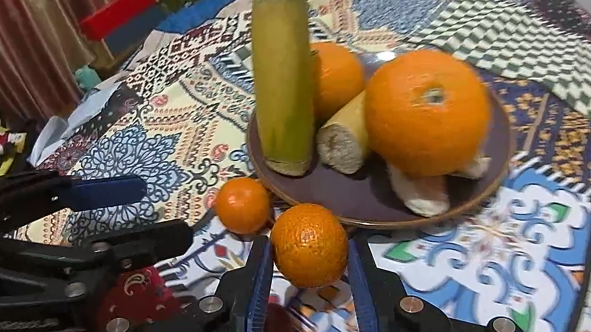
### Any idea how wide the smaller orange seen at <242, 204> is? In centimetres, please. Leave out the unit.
3.1

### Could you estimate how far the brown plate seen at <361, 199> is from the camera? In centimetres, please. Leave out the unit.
17.5

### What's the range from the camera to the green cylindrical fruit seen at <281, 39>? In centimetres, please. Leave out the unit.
16.4

